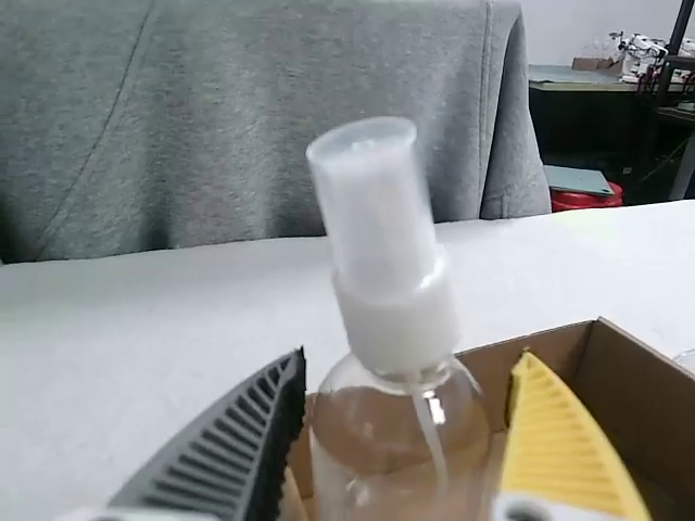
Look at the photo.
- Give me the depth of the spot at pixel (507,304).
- 315 mm
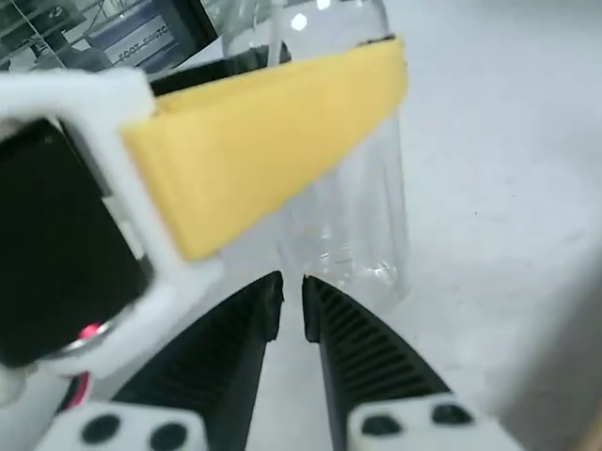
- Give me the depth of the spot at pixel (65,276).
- 72 mm
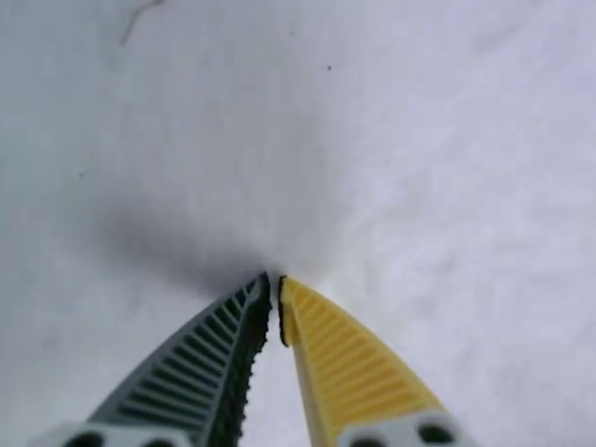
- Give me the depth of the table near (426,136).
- 125 mm
